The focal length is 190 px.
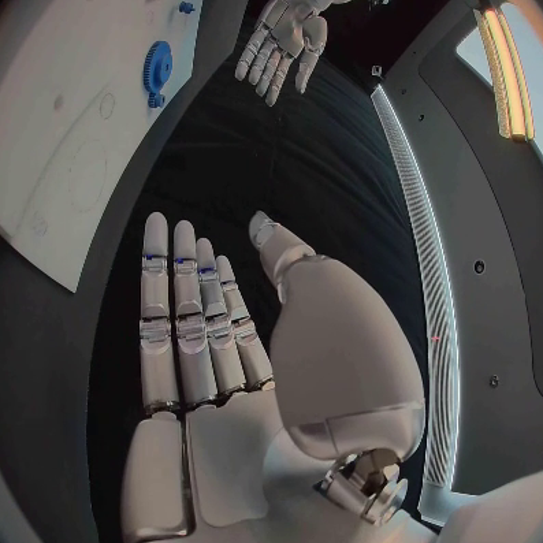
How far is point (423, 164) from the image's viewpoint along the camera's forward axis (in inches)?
56.38

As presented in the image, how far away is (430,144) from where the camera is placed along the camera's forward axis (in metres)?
1.350

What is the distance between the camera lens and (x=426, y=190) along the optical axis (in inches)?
54.52

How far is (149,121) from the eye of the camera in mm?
217
